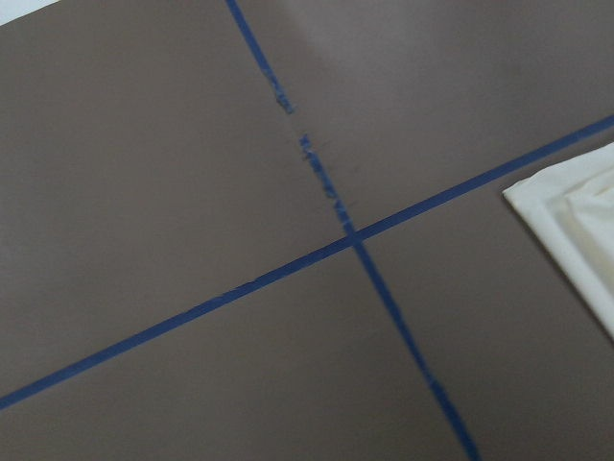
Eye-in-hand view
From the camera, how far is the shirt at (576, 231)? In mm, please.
About 388 mm
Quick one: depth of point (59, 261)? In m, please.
About 0.425 m
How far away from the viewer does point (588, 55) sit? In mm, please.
About 436 mm
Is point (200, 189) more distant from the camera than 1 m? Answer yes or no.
No
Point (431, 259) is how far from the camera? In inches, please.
About 15.6 in
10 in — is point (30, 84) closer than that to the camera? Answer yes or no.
No
